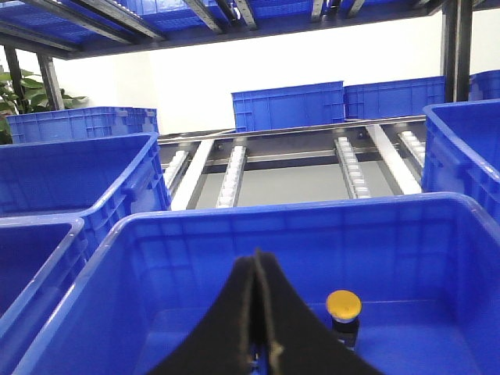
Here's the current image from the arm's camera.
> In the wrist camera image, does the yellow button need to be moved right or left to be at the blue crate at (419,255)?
right
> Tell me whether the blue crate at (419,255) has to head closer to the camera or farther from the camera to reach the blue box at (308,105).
farther
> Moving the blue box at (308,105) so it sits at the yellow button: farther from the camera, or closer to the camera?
closer
